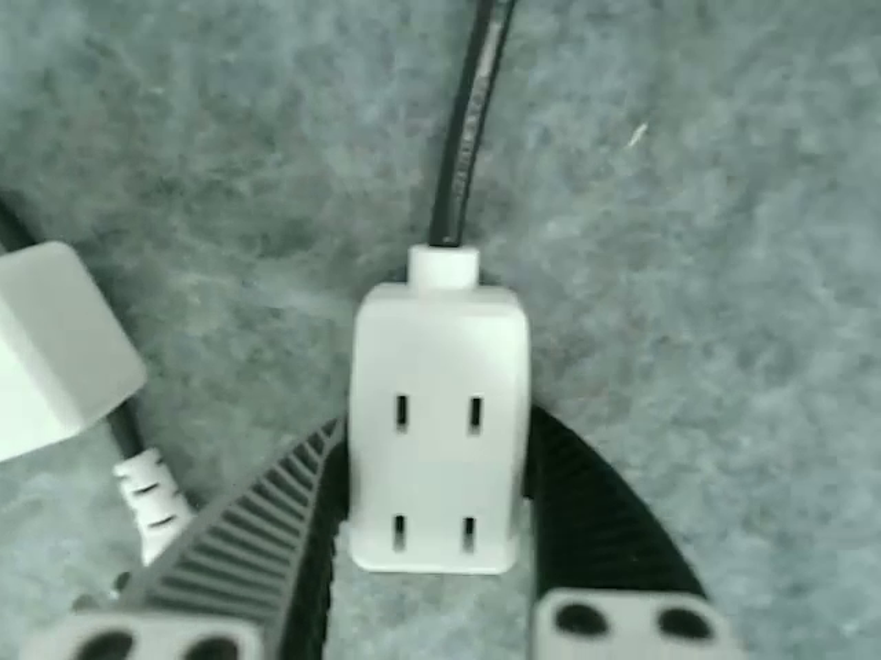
If the photo were cut vertically halfway between the white socket block @ <72, 365> and the plug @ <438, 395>, would the plug be on the right or left piece? Return JSON. -> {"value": "right"}
With only rightward moves allowed in the camera's view, which of the plug or the white socket block @ <72, 365> should be moved to close the gap between them? Return JSON. -> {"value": "the white socket block"}
